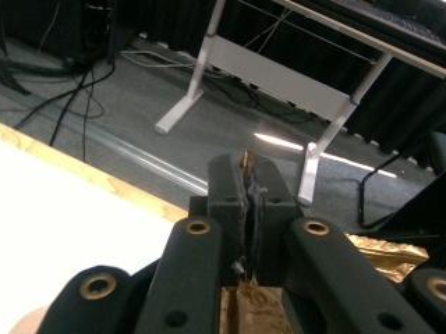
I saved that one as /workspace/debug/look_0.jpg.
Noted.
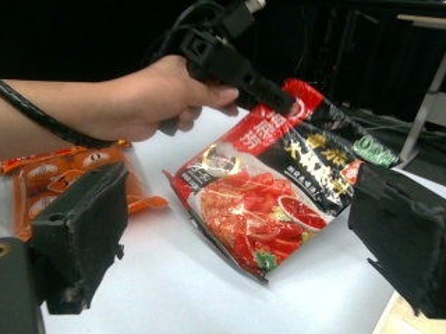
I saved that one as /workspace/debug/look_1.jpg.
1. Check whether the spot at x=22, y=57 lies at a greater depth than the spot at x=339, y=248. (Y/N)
Y
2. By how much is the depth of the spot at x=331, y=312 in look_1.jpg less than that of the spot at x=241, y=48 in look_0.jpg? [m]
1.18
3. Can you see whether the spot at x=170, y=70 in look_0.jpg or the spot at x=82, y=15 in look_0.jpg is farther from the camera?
spot at x=170, y=70 in look_0.jpg
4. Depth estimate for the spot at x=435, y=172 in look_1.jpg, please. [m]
1.59
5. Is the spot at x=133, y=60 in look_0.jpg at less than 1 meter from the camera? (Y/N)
N
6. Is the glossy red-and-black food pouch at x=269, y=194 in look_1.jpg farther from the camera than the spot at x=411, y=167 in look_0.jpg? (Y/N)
N
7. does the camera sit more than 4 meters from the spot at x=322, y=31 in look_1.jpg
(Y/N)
N
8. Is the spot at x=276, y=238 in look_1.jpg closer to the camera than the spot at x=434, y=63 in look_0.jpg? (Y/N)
Y
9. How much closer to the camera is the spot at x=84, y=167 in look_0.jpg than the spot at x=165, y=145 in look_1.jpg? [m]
0.12
